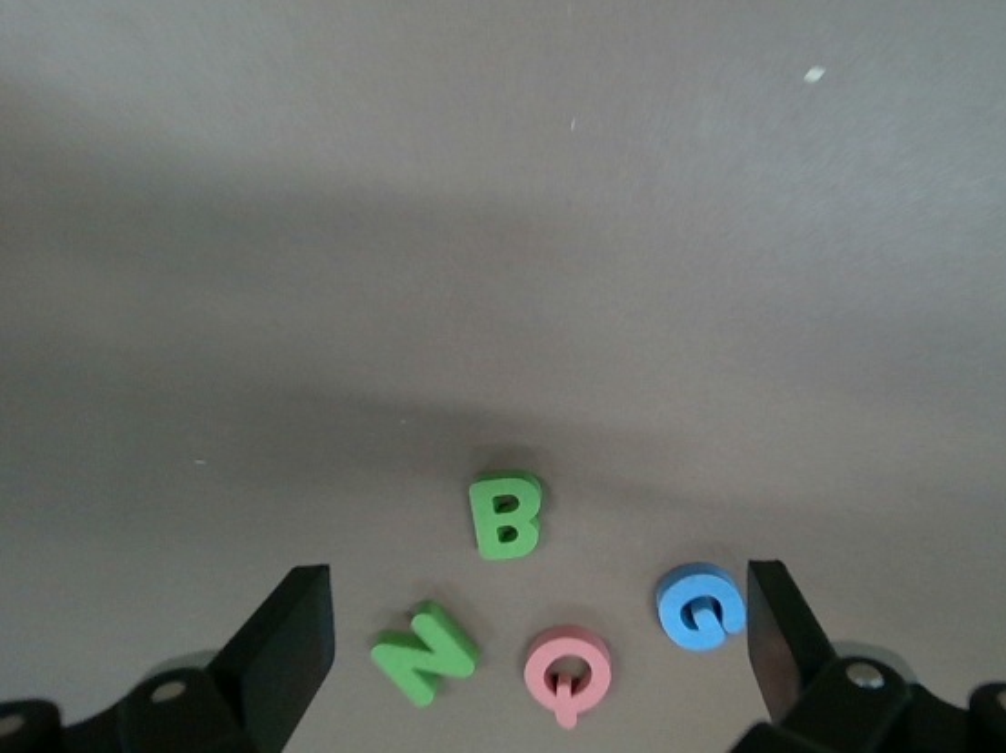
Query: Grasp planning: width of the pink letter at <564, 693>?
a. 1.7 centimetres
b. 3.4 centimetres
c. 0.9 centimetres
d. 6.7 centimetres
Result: b
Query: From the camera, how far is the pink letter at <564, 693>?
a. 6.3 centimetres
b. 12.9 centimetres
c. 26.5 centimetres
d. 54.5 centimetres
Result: c
